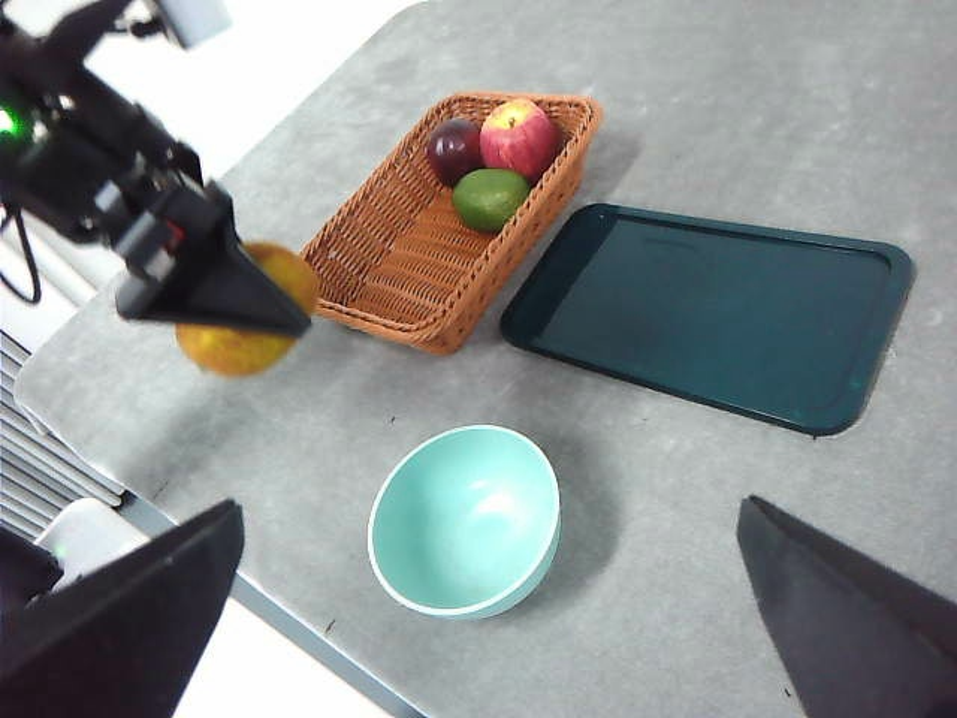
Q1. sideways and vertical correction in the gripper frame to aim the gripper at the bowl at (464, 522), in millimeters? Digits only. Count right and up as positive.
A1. (-18, -193)

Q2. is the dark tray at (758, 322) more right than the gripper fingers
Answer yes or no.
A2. Yes

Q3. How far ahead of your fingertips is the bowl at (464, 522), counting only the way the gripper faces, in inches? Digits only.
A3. 10.8

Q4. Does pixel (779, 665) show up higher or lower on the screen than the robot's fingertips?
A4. Lower

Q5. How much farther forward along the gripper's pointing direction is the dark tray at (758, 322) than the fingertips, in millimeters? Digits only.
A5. 347

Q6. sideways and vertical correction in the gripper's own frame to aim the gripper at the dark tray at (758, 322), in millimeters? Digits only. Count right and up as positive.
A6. (188, -77)

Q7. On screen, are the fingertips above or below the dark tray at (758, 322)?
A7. Below

